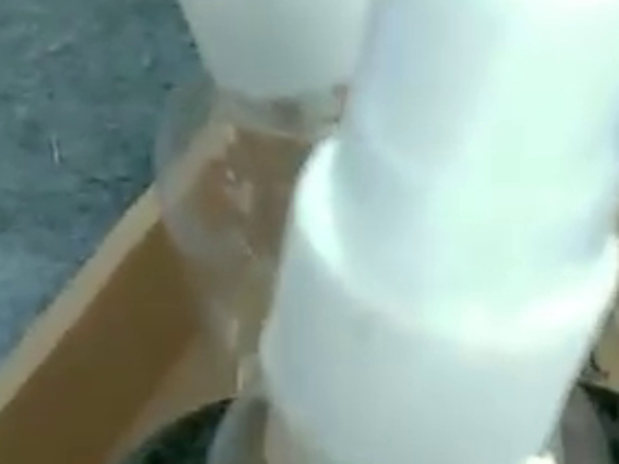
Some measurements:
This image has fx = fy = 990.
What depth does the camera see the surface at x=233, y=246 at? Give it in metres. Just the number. 0.13
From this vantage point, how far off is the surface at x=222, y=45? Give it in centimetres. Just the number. 11
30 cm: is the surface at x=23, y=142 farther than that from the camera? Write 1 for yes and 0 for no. 0
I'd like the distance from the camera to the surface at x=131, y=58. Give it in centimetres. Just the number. 25
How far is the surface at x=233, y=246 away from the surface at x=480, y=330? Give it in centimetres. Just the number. 7
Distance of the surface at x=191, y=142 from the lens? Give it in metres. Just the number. 0.13
